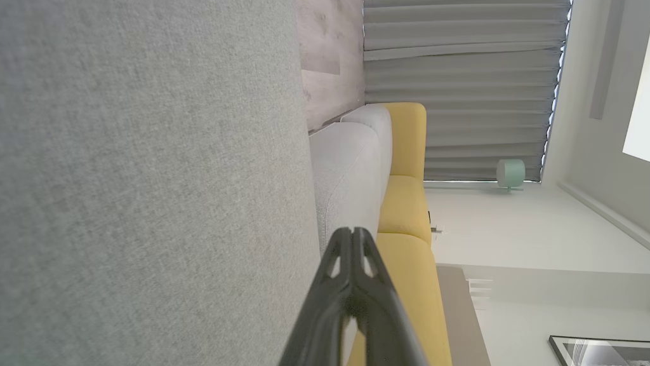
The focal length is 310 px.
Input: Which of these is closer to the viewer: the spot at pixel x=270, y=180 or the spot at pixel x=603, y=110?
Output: spot at pixel x=270, y=180
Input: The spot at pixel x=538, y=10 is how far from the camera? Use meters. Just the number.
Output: 3.01
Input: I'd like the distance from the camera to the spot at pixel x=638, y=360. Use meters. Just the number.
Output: 1.34
